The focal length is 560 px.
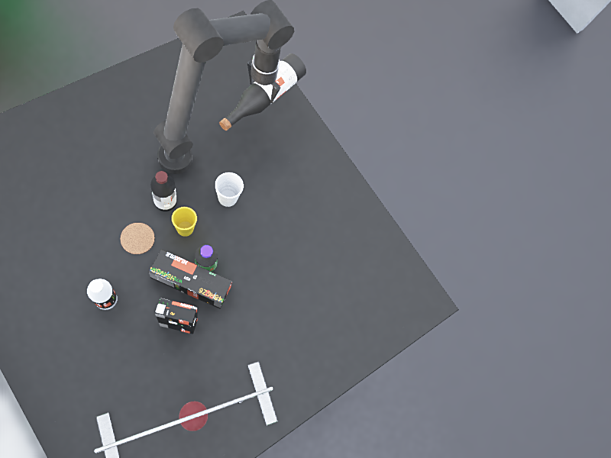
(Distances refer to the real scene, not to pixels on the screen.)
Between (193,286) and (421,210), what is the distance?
1484 mm

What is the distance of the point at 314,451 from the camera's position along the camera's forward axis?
222.3 cm

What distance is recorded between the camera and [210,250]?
4.711 feet

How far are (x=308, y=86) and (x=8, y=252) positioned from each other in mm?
1703

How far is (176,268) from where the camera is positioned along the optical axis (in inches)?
57.75

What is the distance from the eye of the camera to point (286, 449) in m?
2.207

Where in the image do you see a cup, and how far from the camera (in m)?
(184,220), 1.575 m

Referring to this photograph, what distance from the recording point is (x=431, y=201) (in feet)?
8.796

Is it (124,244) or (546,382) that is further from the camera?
(546,382)

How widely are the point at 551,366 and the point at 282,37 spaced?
1.981 metres

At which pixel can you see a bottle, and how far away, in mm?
[206,257], 1439 mm

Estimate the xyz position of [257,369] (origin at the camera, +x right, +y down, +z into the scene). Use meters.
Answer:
(-0.125, 0.368, 1.474)

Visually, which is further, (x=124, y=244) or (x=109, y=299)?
(x=124, y=244)

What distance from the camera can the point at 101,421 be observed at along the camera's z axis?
1.370m

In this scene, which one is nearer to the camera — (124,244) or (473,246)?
(124,244)

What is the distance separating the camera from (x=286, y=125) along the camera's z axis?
1740 millimetres

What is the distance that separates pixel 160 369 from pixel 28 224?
0.528 m

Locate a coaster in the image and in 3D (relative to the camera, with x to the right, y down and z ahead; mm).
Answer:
(137, 238), at (-460, 26, 1540)

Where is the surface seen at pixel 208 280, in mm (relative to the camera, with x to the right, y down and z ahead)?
(-255, 135, 1471)

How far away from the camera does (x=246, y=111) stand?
1572 mm
